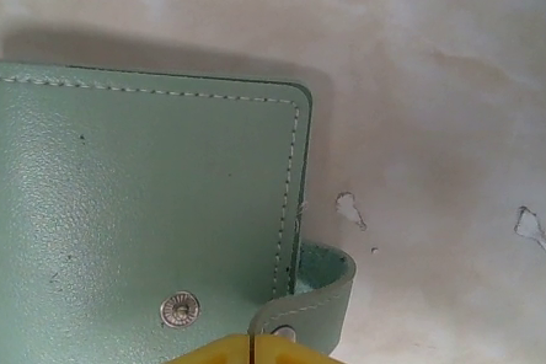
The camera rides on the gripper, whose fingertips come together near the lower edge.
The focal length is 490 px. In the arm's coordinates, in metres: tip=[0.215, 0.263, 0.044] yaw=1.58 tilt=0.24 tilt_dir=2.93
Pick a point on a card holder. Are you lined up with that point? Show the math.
Card holder: pixel (133, 230)
Spot straight below the gripper: (247, 301)
Gap right in the image ≈ -0.025 m
Gap up in the image ≈ 0.019 m
Image right, in the arm's axes = (cos(yaw), sin(yaw)) = (cos(1.58), sin(1.58)) = (-0.009, 1.000)
Image up, in the arm's axes = (-sin(yaw), cos(yaw)) = (-1.000, -0.009)
Move = gap right × image right + gap up × image up = -0.025 × (-0.009, 1.000) + 0.019 × (-1.000, -0.009) = (-0.019, -0.025) m
New position = tip + move = (0.215, 0.263) + (-0.019, -0.025) = (0.196, 0.238) m
Distance to move = √((-0.019)² + (-0.025)²) = 0.031 m
Lined up (within 0.02 m)? 0.031 ≥ 0.02, so no
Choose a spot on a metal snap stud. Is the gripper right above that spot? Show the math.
Metal snap stud: pixel (180, 308)
Spot straight below the gripper: (247, 301)
Gap right in the image ≈ -0.016 m
Gap up in the image ≈ 0.000 m
Image right, in the arm's axes = (cos(yaw), sin(yaw)) = (cos(1.58), sin(1.58)) = (-0.009, 1.000)
Image up, in the arm's axes = (-sin(yaw), cos(yaw)) = (-1.000, -0.009)
Move = gap right × image right + gap up × image up = -0.016 × (-0.009, 1.000) + 0.000 × (-1.000, -0.009) = (0.000, -0.016) m
New position = tip + move = (0.215, 0.263) + (0.000, -0.016) = (0.215, 0.247) m
Distance to move = √(0.000² + (-0.016)²) = 0.016 m
Lined up (within 0.02 m)? 0.016 < 0.02, so yes
